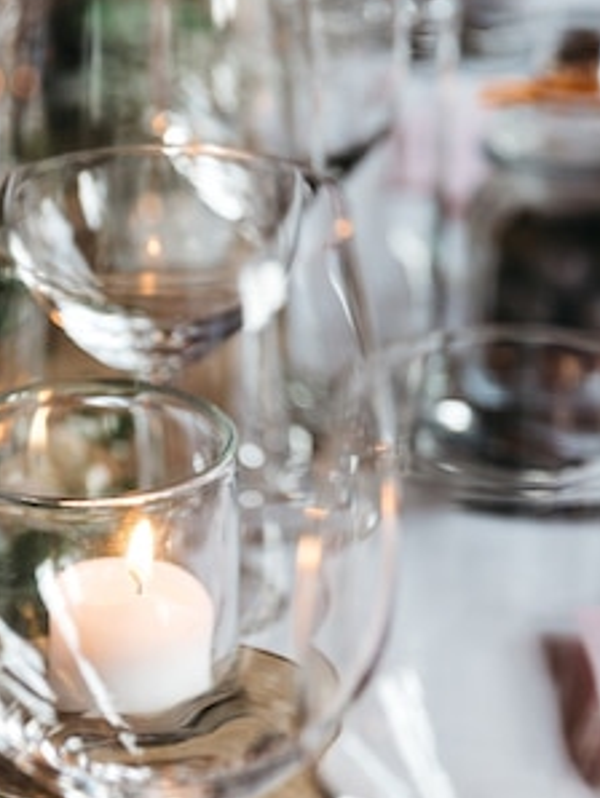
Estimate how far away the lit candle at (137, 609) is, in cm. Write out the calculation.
Edge pixels: (140, 519), (139, 719)
Actual size: about 6.3 cm
Size in pixels = sqrt((140 - 139)^2 + (719 - 519)^2) = 200 px
Focal length: about 2120 px
Distance from the camera = focal length * actual size / size in pixels = 2120 * 6.3 / 200 = 66.8 cm
